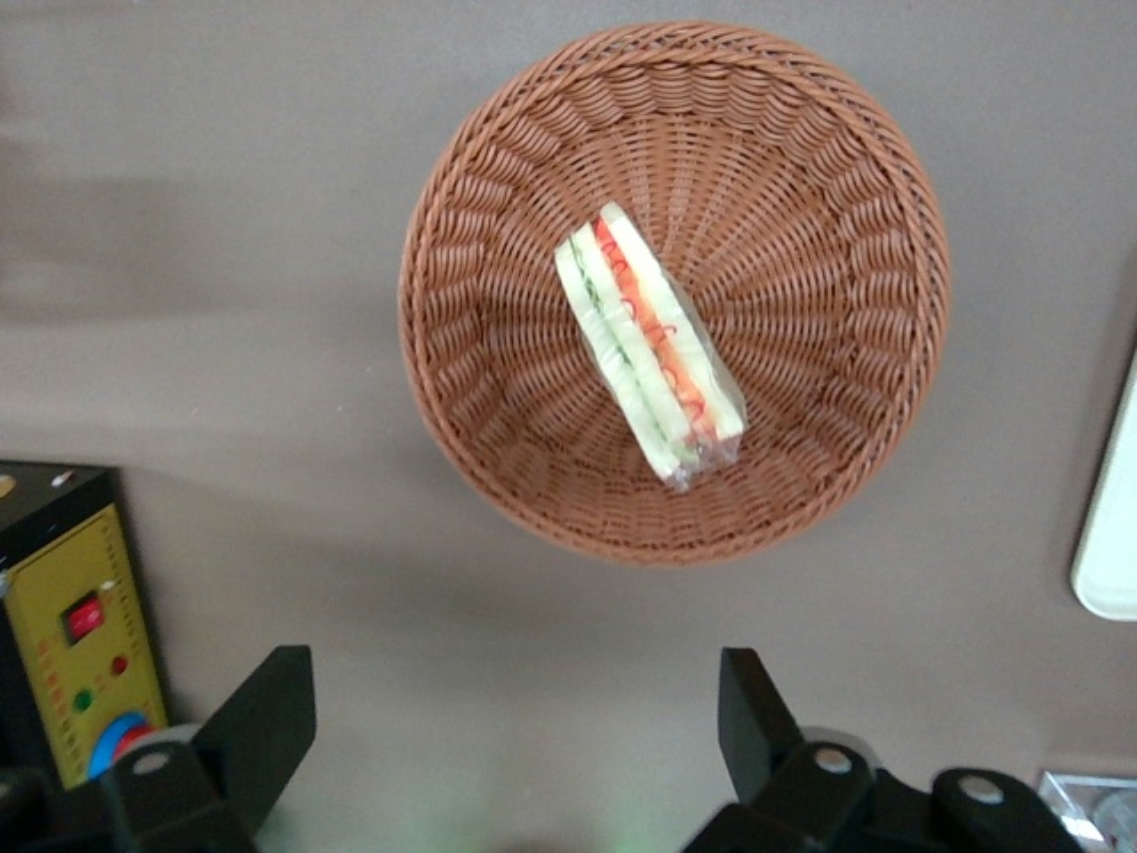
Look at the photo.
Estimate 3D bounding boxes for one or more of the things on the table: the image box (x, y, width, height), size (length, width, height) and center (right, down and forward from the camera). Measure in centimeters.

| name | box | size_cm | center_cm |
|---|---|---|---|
| clear plastic object | [554, 203, 192, 287] | [11.9, 5.3, 12.9] | [4.0, -5.1, 36.2] |

